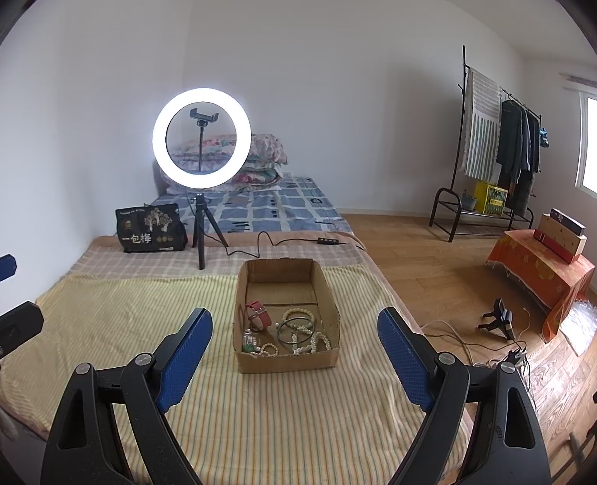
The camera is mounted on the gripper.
How far back from the lens is the tripod located at (201, 133)? (in cm) Tell me briefly.
Answer: About 50.5 cm from the camera.
Camera distance of the black printed bag located at (151, 228)? (in cm) Tell me briefly.
Answer: Looks like 63.5 cm.
Distance from camera to the clothes rack located at (463, 110): does it exceed 300 cm?
Answer: No.
how far apart the black printed bag located at (151, 228) and the yellow striped cloth located at (126, 321)
(in cm) Tell me briefly.
Answer: Best guess: 33.1 cm.
Distance from the red watch strap located at (258, 315) to the open cardboard box located at (248, 365)? (in cm) Tell me briefly.
Answer: I get 9.3 cm.
